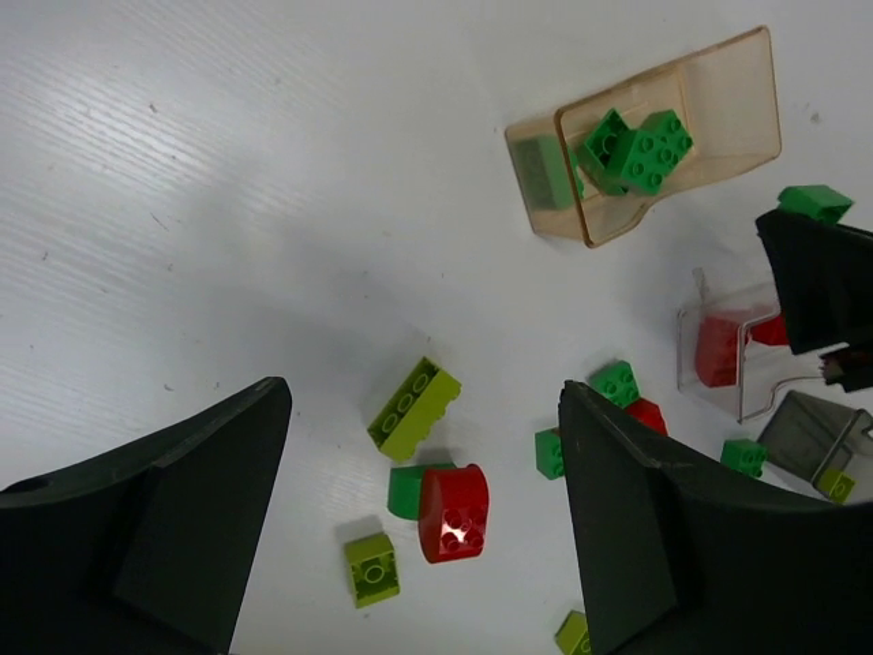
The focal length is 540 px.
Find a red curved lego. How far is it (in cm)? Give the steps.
Position in the image: (453, 517)
Edge pixels: (454, 470), (454, 560)
Size in pixels = 560 - 470 = 90 px
Physical size ~ 5.7 cm
Distance from the camera = focal length * physical size / size in pixels = 540 * 5.7 / 90 = 34.2 cm
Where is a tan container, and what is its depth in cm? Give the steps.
Position in the image: (719, 88)
Edge pixels: (524, 198), (775, 96)
Size in pixels = sqrt((775 - 524)**2 + (198 - 96)**2) = 271 px
Physical size ~ 16.9 cm
Distance from the camera = focal length * physical size / size in pixels = 540 * 16.9 / 271 = 33.7 cm
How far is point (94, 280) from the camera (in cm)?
27.7
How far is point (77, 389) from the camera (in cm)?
28.6
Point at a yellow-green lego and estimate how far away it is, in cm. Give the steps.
Position in the image: (404, 422)
Edge pixels: (382, 451), (444, 371)
Size in pixels = sqrt((444 - 382)**2 + (451 - 371)**2) = 101 px
Physical size ~ 6.2 cm
Distance from the camera = focal length * physical size / size in pixels = 540 * 6.2 / 101 = 33.1 cm
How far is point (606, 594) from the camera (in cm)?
10.1
